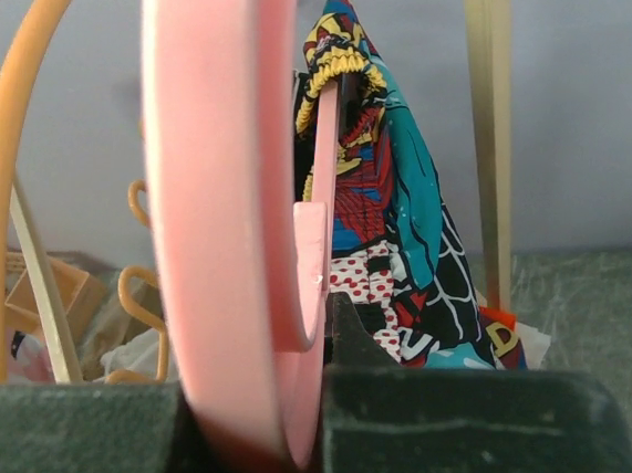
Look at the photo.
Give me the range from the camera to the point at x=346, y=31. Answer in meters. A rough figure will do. 0.20 meters
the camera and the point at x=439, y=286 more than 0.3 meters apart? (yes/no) no
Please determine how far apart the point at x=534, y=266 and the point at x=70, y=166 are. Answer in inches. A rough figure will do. 23 inches
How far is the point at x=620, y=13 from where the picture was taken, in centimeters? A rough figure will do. 34 centimeters
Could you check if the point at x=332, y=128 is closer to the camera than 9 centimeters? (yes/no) no
